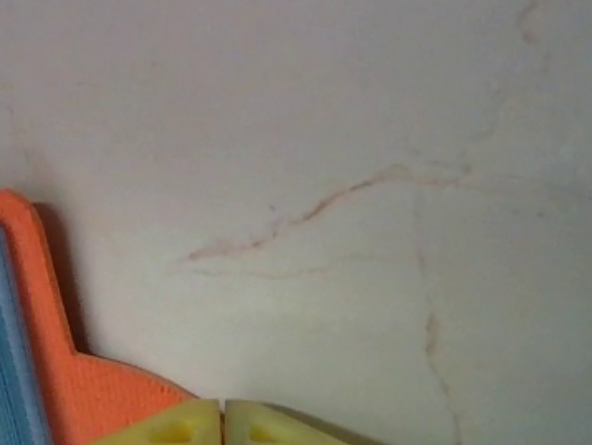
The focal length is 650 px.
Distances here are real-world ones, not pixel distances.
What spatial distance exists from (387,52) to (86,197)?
57 millimetres

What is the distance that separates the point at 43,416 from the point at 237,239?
5.4 cm

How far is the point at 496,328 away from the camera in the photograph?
75mm

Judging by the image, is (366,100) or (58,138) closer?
(366,100)

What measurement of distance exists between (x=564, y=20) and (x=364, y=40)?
0.067 feet

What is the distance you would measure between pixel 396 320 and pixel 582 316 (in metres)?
0.02

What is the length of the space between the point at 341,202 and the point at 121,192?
3.8cm

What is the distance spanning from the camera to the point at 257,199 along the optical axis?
87 millimetres

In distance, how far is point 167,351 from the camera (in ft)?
0.34

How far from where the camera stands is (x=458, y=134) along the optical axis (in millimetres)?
72

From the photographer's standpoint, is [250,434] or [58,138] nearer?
[250,434]

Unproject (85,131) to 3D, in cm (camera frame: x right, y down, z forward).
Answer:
(-3.4, -1.5, 10.1)

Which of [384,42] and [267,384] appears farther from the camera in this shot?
[267,384]

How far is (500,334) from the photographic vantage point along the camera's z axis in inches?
2.96

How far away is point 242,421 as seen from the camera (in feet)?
0.28

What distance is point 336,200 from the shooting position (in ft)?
0.27

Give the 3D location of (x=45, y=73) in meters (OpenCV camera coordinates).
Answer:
(-0.041, -0.025, 0.102)

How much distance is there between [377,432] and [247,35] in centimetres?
5.4

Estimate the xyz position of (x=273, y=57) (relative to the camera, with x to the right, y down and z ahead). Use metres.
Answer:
(-0.003, -0.021, 0.080)

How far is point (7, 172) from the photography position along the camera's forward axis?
115 mm

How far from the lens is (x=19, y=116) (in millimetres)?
109
